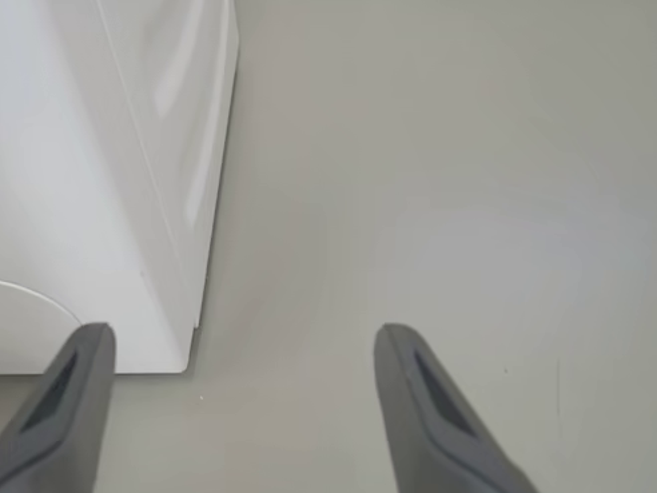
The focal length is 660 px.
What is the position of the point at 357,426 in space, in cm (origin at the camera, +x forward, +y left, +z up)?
(40.0, -1.6, -10.7)

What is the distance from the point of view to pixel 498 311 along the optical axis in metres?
0.450

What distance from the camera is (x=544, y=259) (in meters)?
0.476

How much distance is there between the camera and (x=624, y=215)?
19.61 inches

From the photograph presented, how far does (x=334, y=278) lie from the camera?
473mm

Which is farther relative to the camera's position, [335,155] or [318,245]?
[335,155]

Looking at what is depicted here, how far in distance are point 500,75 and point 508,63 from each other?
0.061 feet

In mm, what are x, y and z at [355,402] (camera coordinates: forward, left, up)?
(411, -16, -96)

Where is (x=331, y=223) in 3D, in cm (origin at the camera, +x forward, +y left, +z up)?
(50.8, -0.2, 1.7)

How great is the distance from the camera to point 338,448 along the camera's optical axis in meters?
0.392

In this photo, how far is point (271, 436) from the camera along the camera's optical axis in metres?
0.398

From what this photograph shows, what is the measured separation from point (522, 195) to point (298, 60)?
10.24 inches

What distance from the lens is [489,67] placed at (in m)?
0.619

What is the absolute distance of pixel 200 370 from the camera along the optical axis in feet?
1.403

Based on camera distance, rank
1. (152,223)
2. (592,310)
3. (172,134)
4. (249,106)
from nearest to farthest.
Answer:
(152,223) → (172,134) → (592,310) → (249,106)

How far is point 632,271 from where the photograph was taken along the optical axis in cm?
46.5

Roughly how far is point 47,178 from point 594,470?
0.323m

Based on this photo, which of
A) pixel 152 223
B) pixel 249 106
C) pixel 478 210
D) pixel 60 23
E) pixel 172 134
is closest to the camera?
pixel 60 23

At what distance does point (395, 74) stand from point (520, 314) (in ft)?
0.898

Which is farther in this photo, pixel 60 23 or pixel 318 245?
pixel 318 245

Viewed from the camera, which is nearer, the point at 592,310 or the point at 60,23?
the point at 60,23

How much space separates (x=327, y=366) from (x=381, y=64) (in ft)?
1.066

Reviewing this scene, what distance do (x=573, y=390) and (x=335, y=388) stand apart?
13.8cm
